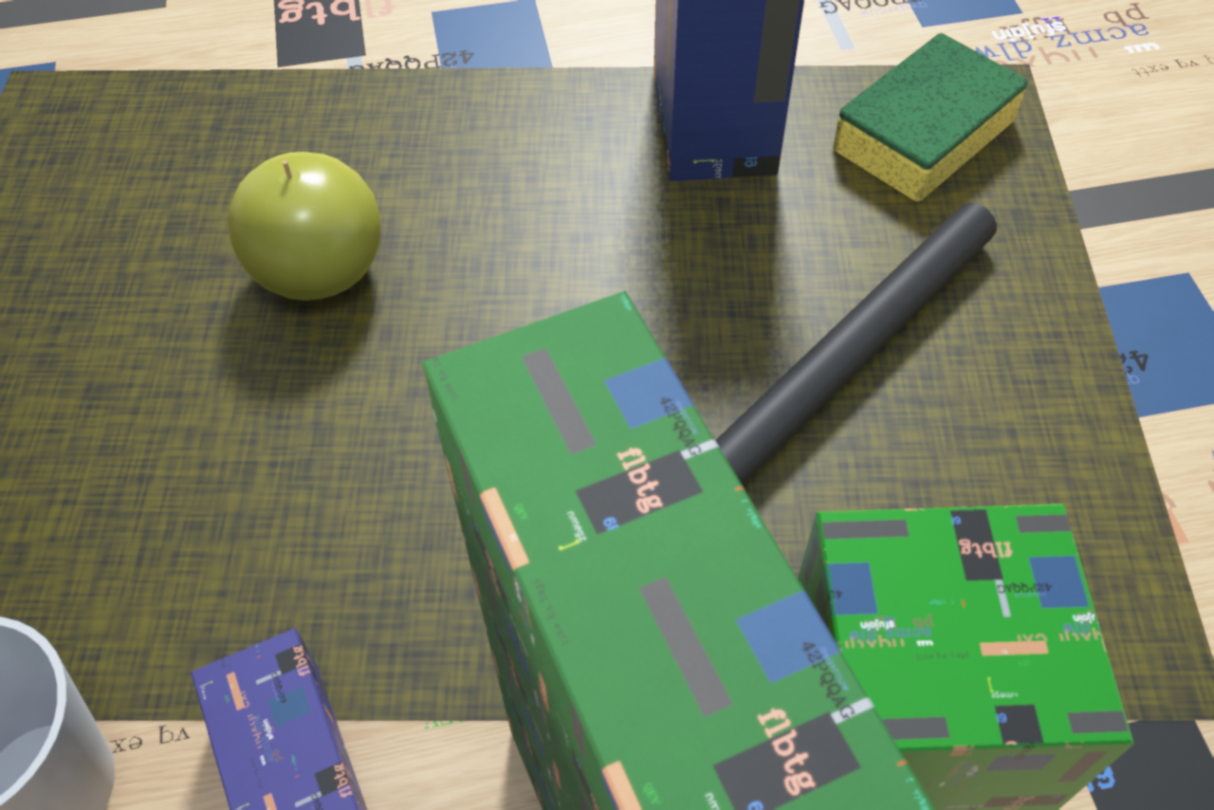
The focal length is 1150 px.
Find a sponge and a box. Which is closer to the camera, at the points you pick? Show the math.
Sponge: pixel (928, 116), depth ≈ 66.4 cm
Box: pixel (973, 648), depth ≈ 29.5 cm
Depths: 29.5 < 66.4
Closer to the camera: box
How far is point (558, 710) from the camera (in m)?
0.260
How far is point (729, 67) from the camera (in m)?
0.614
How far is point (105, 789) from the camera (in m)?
0.475
